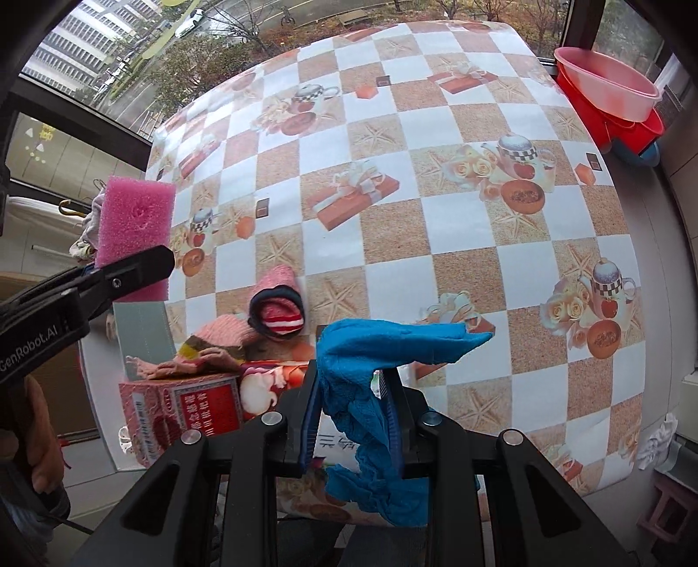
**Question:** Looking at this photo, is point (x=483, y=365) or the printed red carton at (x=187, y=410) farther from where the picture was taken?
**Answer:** point (x=483, y=365)

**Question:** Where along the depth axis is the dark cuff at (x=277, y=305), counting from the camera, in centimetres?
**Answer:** 25.1

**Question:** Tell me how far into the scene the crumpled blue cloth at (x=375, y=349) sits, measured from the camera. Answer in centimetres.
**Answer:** 9.3

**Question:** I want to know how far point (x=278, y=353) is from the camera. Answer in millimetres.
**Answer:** 284

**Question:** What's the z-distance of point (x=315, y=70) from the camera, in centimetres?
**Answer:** 31.2

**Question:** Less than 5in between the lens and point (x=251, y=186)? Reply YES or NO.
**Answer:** NO.

